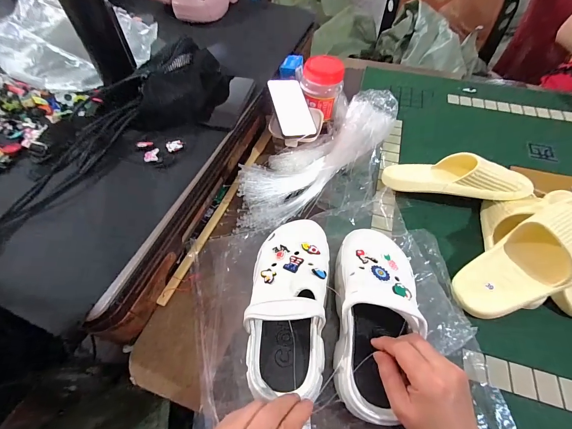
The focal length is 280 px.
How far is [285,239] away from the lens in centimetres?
43.7

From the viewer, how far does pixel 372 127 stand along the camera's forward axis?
2.082 feet

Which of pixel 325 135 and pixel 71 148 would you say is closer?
pixel 71 148

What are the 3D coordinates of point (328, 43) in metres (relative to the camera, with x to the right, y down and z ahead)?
(0.157, -0.632, 1.054)

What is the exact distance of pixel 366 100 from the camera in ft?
2.326

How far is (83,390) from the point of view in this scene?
639mm

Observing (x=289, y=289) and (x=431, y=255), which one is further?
(x=431, y=255)

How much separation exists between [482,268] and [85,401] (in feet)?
2.733

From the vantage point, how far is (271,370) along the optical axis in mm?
343

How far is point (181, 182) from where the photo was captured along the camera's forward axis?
0.452 metres

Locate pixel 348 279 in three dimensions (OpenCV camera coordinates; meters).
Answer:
(0.083, 0.085, 0.373)

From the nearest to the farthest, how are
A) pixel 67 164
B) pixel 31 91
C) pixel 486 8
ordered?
pixel 67 164
pixel 31 91
pixel 486 8

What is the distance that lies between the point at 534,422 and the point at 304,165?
0.509 m

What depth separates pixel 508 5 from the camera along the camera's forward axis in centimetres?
101.0

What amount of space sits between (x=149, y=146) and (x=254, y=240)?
0.795 feet

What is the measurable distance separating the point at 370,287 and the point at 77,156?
0.490m

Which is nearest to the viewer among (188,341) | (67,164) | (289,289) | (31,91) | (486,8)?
(289,289)

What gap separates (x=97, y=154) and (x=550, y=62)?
1367mm

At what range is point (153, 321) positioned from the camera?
437 millimetres

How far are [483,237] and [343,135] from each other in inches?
13.00

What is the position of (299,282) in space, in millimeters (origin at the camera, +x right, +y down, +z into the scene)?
(18, 88, 371)

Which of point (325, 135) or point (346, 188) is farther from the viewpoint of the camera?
point (325, 135)

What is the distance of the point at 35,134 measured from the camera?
0.488 metres
